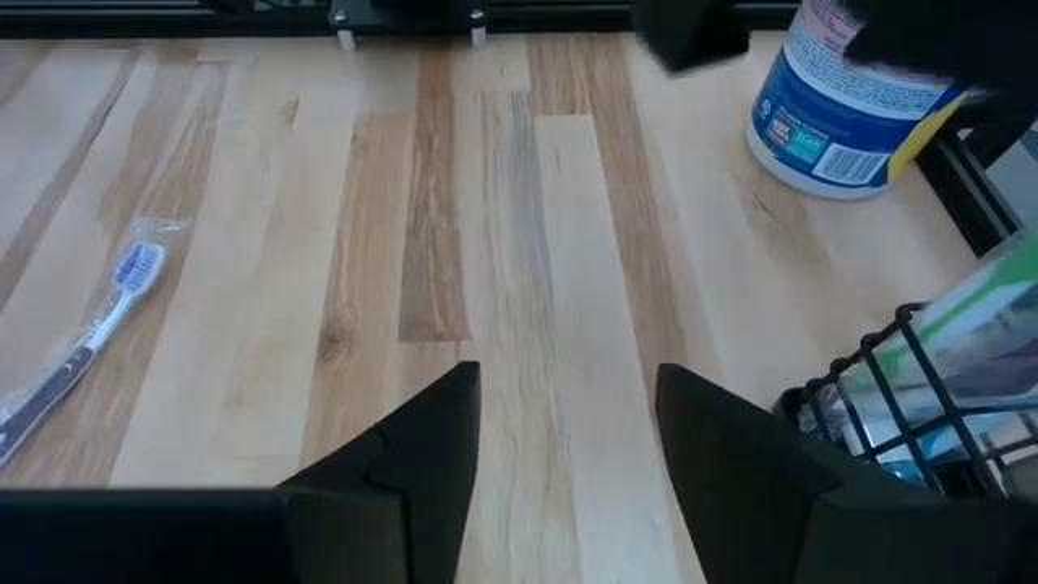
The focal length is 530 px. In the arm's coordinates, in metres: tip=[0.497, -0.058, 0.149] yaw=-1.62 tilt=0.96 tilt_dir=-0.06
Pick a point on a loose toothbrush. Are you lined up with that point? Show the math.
Loose toothbrush: at (72, 370)
Spot straight below the gripper: (535, 530)
Offset right in the image ≈ -0.240 m
Offset up in the image ≈ 0.071 m
Image right, in the arm's axes = (cos(yaw), sin(yaw)) = (cos(-1.62), sin(-1.62)) = (-0.049, -0.999)
Image up, in the arm's axes = (-sin(yaw), cos(yaw)) = (0.999, -0.049)
Move = offset right × image right + offset up × image up = -0.240 × (-0.049, -0.999) + 0.071 × (0.999, -0.049) = (0.083, 0.236) m
Goal = tip + move = (0.497, -0.058) + (0.083, 0.236) = (0.580, 0.178) m
Length of the move = √(0.083² + 0.236²) = 0.250 m
Lined up (within 0.02 m)? 0.250 ≥ 0.02, so no
